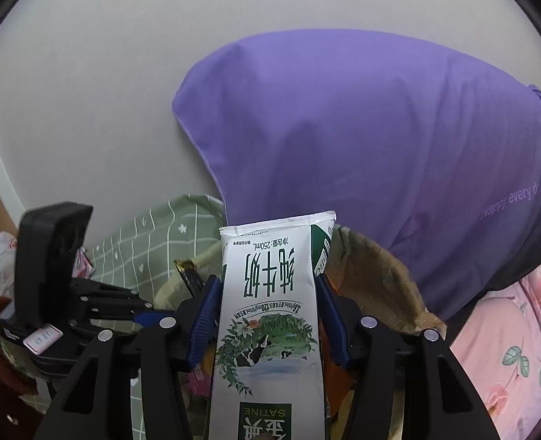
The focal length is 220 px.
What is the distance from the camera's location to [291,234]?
12.3 centimetres

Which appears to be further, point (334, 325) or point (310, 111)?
point (310, 111)

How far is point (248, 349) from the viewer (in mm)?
86

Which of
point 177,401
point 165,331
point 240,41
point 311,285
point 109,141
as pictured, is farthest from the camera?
point 109,141

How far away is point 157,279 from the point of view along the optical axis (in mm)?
299

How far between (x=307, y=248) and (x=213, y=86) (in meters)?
0.250

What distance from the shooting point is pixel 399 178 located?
0.217 meters

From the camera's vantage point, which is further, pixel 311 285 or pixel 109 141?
pixel 109 141

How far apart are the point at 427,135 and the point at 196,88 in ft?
0.985

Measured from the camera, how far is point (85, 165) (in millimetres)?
325

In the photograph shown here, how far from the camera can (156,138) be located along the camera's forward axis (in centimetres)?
32.6

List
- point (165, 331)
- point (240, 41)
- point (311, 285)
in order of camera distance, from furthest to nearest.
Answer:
point (240, 41), point (311, 285), point (165, 331)

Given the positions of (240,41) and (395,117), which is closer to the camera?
(395,117)

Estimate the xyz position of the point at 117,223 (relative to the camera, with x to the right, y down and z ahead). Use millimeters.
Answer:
(-338, 5, 407)

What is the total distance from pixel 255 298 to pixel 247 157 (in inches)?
7.13

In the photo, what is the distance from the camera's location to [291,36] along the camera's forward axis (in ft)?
0.729

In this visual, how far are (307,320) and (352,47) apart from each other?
303mm

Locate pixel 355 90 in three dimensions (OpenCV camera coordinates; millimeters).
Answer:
(93, -141, 198)

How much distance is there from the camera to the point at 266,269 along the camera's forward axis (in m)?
0.114

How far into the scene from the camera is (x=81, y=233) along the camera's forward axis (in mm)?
112

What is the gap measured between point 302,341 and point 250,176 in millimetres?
198

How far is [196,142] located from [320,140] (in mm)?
171

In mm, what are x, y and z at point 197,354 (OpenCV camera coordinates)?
(-27, 50, 68)
